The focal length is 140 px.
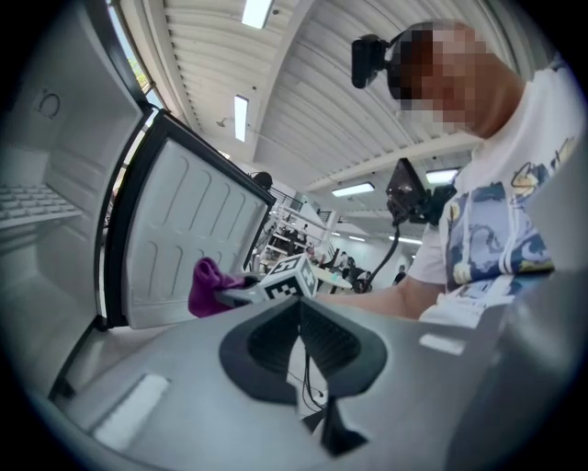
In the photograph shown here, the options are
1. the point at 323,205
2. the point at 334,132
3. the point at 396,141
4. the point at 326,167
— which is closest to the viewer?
the point at 396,141

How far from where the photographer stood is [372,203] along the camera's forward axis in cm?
349.1

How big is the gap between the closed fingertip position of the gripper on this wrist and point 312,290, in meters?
0.11

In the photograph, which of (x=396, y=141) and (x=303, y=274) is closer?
(x=303, y=274)

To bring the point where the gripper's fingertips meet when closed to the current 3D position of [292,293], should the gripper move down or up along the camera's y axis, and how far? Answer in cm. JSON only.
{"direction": "down", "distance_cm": 3.8}

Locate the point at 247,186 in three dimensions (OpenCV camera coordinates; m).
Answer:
(-0.130, -0.120, 0.344)

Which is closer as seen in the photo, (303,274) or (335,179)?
(303,274)

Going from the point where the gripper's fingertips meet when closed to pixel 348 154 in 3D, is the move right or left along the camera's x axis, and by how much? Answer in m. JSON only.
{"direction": "right", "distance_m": 0.900}

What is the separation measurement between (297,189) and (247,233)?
3789 millimetres

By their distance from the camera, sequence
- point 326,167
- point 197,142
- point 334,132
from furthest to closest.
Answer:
point 326,167
point 334,132
point 197,142

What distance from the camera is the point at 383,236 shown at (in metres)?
4.10

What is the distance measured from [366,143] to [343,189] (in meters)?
1.23

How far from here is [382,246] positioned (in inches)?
159.37

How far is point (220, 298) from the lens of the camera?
224 mm

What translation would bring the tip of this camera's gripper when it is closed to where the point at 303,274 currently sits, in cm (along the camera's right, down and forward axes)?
(0.2, 1.1, 9.0)

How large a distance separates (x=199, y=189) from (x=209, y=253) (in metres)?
0.16

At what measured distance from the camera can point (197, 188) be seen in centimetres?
24.3

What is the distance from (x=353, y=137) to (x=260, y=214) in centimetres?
211.2

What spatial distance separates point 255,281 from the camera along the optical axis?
10.50 inches

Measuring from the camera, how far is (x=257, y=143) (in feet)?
9.20

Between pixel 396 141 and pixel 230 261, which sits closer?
pixel 230 261

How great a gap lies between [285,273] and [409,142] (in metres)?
2.22

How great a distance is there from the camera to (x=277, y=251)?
365.5 cm

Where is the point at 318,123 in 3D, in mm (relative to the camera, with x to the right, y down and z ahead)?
(322, -1616, 1747)

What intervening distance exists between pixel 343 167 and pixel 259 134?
1784mm

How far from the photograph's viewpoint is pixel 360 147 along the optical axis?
6.124 feet

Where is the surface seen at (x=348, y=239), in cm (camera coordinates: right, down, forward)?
(182.7, 28.0, 468.6)
